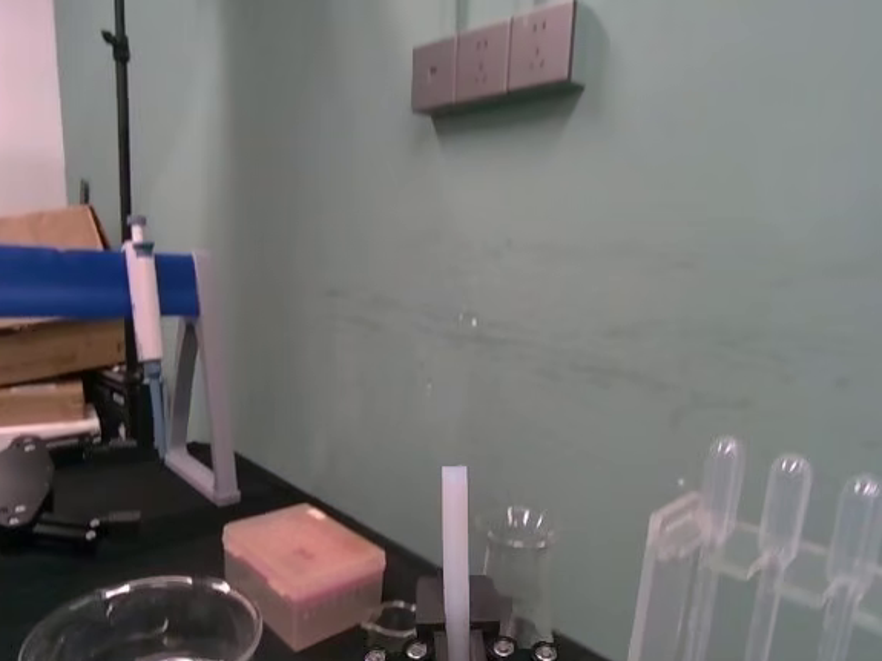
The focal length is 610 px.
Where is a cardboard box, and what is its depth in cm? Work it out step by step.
Position in the image: (39, 402)
Edges: (14, 387), (17, 424)
Size in the image = sqrt((17 - 14)**2 + (424 - 387)**2) = 37 px
True size ~ 9.9 cm
Distance from the camera = focal length * true size / size in the image = 610 * 9.9 / 37 = 163.2 cm
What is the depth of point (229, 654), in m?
0.286
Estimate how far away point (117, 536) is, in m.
0.383
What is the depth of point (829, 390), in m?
0.555
